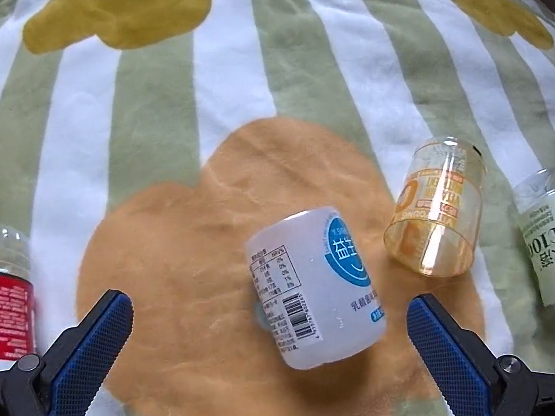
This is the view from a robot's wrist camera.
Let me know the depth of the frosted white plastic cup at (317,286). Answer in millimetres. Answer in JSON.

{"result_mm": 156}

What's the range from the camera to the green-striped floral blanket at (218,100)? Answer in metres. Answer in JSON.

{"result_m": 0.263}

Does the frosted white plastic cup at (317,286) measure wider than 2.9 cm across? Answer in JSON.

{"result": true}

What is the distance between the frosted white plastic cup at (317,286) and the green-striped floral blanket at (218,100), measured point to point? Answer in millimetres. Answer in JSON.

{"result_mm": 179}

